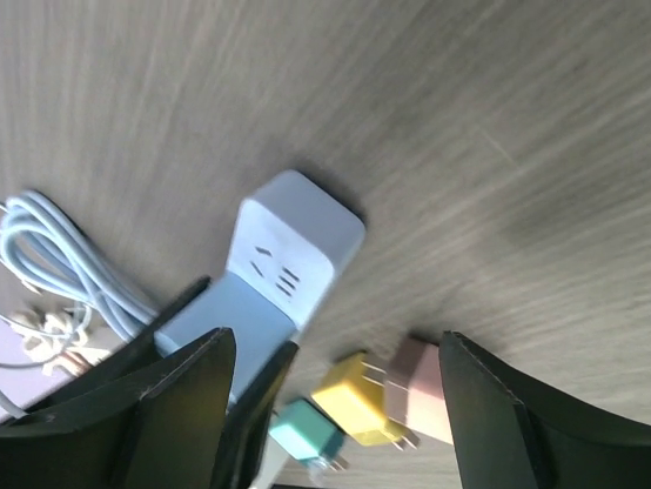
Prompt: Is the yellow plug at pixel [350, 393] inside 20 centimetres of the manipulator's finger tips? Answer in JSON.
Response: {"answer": true}

